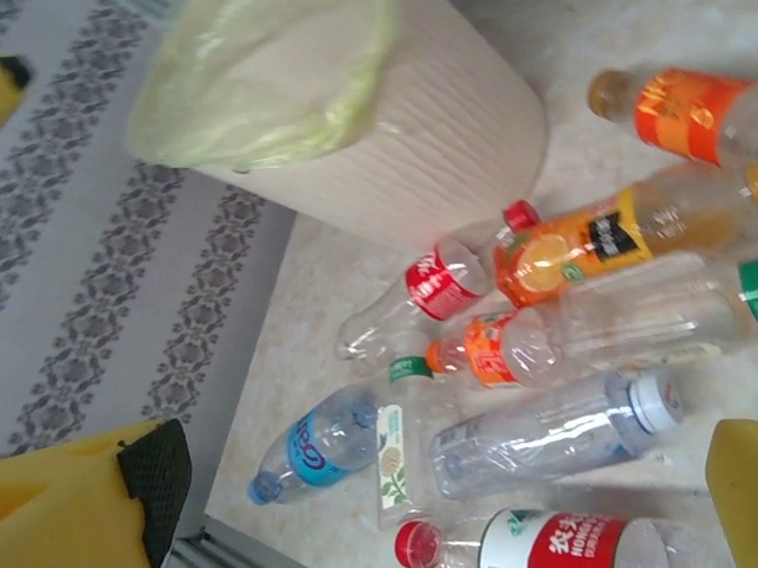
Which object is closer to the gripper's fingertips in 3D space, the orange NFC bottle at (717, 120) or the white cap at (655, 400)? -> the white cap
The orange NFC bottle at (717, 120) stays where it is. Does the orange juice bottle at (692, 206) need to move up or down in the image to get there? -> up
Are the robot's fingers to the left of the orange juice bottle at (692, 206)? -> yes
